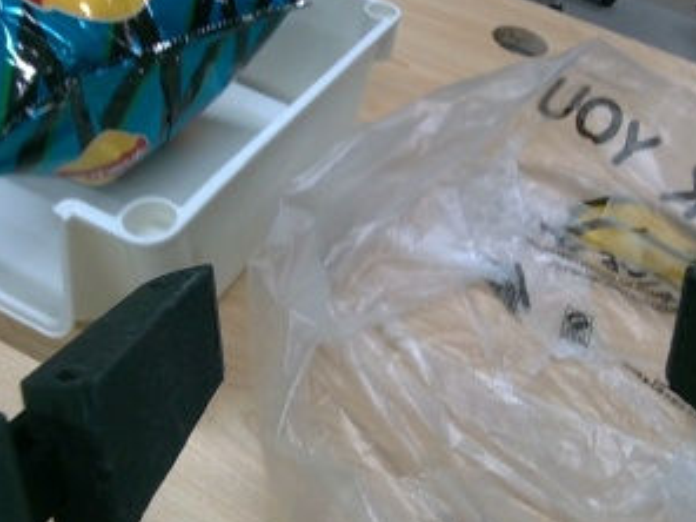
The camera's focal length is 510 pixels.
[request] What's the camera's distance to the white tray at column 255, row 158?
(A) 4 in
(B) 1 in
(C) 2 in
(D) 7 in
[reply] D
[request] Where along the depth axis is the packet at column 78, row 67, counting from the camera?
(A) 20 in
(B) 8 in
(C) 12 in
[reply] B
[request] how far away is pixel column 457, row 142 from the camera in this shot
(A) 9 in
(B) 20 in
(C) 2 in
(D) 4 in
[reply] A
